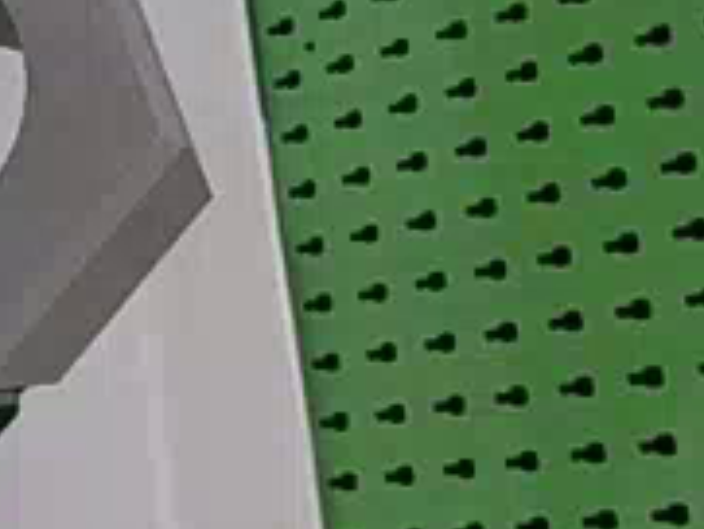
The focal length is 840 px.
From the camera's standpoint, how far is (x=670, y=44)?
2.066 ft

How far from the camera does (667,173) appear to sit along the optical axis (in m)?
0.620

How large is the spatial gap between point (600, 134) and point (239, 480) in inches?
14.58

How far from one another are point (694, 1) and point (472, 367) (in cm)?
31.8

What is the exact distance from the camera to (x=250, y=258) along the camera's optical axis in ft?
2.200

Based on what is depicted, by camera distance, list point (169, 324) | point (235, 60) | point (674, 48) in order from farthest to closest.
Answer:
point (235, 60) > point (674, 48) > point (169, 324)

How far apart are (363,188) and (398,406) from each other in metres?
0.183

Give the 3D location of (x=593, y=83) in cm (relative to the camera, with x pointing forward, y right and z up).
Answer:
(64.8, 18.4, 13.7)

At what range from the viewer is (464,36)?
2.281 ft

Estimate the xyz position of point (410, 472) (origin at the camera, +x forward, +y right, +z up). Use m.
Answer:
(0.668, 0.047, -0.168)

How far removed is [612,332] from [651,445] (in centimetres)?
8.6

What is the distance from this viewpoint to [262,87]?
75.5 cm

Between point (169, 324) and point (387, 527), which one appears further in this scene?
point (387, 527)

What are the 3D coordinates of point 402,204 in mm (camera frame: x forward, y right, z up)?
(694, 42, 49)

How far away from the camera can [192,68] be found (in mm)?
660

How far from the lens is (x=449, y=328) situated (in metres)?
0.665

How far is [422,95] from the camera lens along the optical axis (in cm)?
70.0

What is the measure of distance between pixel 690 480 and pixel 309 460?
290 mm

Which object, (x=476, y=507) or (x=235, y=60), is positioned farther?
(x=235, y=60)

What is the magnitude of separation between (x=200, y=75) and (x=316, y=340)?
23.3 centimetres

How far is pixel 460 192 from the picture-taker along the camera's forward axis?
0.677 m

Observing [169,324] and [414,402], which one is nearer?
[169,324]

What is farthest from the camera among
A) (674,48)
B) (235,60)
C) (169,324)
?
(235,60)
